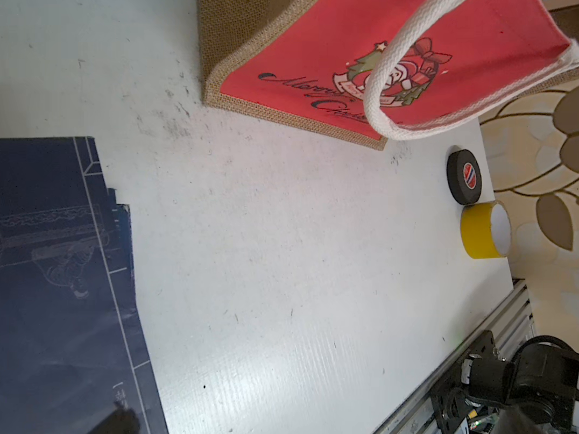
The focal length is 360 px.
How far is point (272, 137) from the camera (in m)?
0.366
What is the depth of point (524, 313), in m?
0.739
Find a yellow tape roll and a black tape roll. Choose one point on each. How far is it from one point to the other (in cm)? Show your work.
Yellow tape roll: pixel (484, 239), depth ≈ 57.6 cm
Black tape roll: pixel (465, 177), depth ≈ 59.8 cm
Gap across the image ≈ 9.8 cm
Depth gap = 59.8 - 57.6 = 2.2 cm
Distance = √(gap across the image² + depth gap²) = √(9.8² + 2.2²) = 10.0 cm
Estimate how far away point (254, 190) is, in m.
0.345
